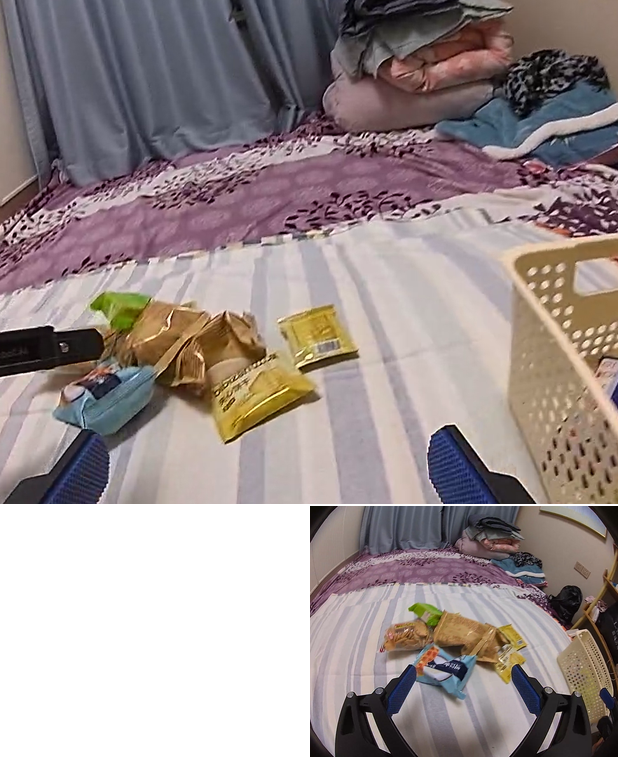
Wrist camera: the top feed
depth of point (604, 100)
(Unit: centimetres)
96.2 centimetres
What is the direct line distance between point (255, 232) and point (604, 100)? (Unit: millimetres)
1041 millimetres
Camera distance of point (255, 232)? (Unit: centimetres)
83.3 centimetres
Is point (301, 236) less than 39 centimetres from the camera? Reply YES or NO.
NO
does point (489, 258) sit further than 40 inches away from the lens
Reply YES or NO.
NO
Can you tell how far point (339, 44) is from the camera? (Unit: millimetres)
1452 millimetres
